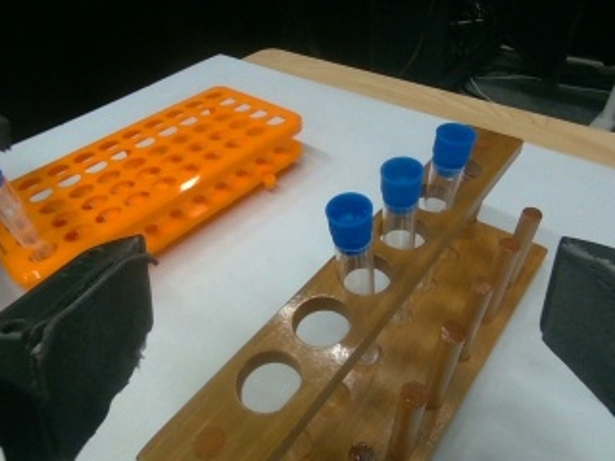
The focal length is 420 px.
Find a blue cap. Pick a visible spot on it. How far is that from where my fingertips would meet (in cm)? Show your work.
Where the fingertips would meet: pixel (335, 254), depth: about 11.2 cm
Blue cap: pixel (350, 206), depth: about 14.9 cm
Ahead = object depth - fingertip depth = 14.9 - 11.2 = 3.7 cm
Right of the fingertips: about 0.8 cm
Down from the fingertips: about -1.5 cm
Straight-line distance = sqrt(ahead^2 + right^2 + down^2) = sqrt(3.7^2 + 0.8^2 + (-1.5)^2) = 4.1 cm
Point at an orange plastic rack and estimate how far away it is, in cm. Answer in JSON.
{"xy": [158, 177], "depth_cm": 31.0}
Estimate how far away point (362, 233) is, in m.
0.144
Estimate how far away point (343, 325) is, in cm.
25.7
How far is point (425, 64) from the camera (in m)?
1.562
